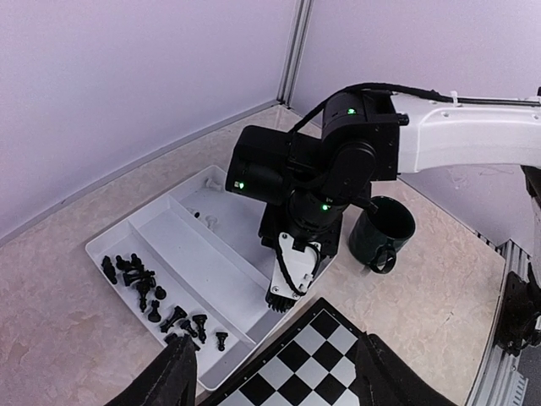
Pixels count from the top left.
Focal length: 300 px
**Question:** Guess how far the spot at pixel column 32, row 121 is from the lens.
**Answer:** about 14in

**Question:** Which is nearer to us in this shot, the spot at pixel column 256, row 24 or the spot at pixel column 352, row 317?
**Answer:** the spot at pixel column 352, row 317

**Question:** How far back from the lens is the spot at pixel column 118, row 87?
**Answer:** about 18in

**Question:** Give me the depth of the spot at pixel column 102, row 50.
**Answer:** about 15in

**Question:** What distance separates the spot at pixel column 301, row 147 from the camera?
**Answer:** about 11in

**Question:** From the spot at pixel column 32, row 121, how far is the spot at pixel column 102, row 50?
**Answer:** about 6in

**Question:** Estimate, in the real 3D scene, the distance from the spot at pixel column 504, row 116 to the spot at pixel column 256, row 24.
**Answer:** about 23in

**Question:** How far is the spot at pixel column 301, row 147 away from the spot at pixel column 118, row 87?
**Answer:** about 15in

